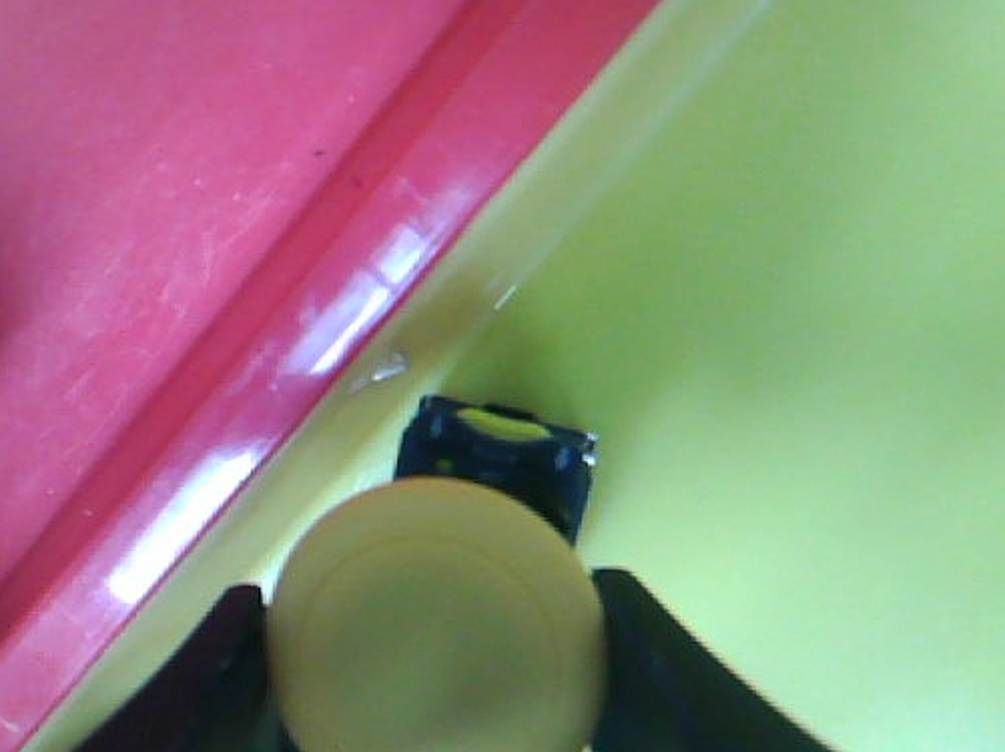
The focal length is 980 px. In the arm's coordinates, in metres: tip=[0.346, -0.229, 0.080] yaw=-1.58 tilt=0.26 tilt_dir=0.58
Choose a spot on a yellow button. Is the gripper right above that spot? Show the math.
Yellow button: pixel (436, 616)
Where the gripper would land: (437, 657)
Gap right in the picture ≈ 0.002 m
Gap up in the picture ≈ 0.010 m
Picture right, in the arm's axes = (cos(yaw), sin(yaw)) = (cos(-1.58), sin(-1.58)) = (-0.009, -1.000)
Picture up, in the arm's axes = (-sin(yaw), cos(yaw)) = (1.000, -0.009)
Move = gap right · picture right + gap up · picture up = 0.002 · (-0.009, -1.000) + 0.010 · (1.000, -0.009) = (0.010, -0.002) m
Target = tip + move = (0.346, -0.229) + (0.010, -0.002) = (0.356, -0.231) m
Distance to move = √(0.010² + (-0.002)²) = 0.010 m
Lined up (within 0.02 m)? 0.010 < 0.02, so yes
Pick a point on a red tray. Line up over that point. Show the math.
Red tray: pixel (133, 171)
Where the gripper would land: (437, 657)
Gap right in the picture ≈ -0.059 m
Gap up in the picture ≈ 0.062 m
Picture right, in the arm's axes = (cos(yaw), sin(yaw)) = (cos(-1.58), sin(-1.58)) = (-0.009, -1.000)
Picture up, in the arm's axes = (-sin(yaw), cos(yaw)) = (1.000, -0.009)
Move = gap right · picture right + gap up · picture up = -0.059 · (-0.009, -1.000) + 0.062 · (1.000, -0.009) = (0.063, 0.058) m
Target = tip + move = (0.346, -0.229) + (0.063, 0.058) = (0.409, -0.171) m
Distance to move = √(0.063² + 0.058²) = 0.086 m
Lined up before the move (within 0.02 m)? 0.086 ≥ 0.02, so no
